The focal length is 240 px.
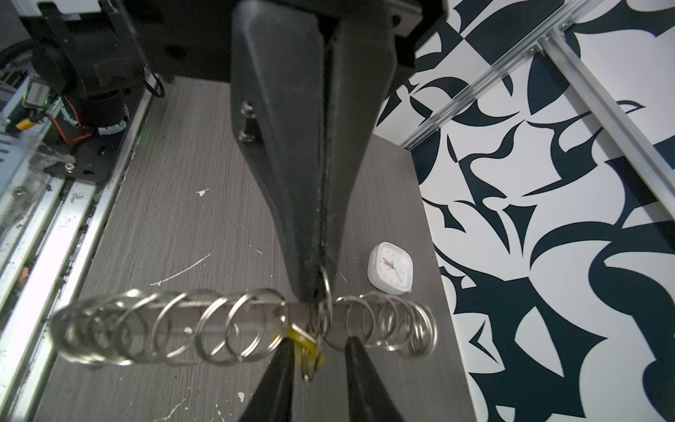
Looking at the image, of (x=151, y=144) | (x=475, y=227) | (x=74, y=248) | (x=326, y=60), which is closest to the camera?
(x=326, y=60)

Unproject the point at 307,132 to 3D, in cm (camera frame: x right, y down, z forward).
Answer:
(-0.4, -2.1, 6.5)

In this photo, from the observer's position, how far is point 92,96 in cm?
28.7

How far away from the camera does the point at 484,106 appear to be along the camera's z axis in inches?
26.53

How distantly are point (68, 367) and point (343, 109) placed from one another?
0.364 m

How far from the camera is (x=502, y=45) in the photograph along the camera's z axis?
60.3cm

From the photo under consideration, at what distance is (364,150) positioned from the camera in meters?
0.075

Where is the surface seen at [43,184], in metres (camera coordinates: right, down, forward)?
(-0.338, -0.033, 0.284)

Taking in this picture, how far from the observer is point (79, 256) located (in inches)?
10.98

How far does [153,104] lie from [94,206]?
0.621 feet

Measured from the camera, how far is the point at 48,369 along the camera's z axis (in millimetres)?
234

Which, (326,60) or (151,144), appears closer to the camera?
(326,60)

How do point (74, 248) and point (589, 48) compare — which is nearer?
point (74, 248)

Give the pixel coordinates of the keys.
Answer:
(303, 341)

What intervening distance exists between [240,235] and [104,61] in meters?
0.252

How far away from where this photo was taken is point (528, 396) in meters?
0.479

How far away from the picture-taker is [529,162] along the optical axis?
0.556m

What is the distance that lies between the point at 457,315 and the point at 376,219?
328mm
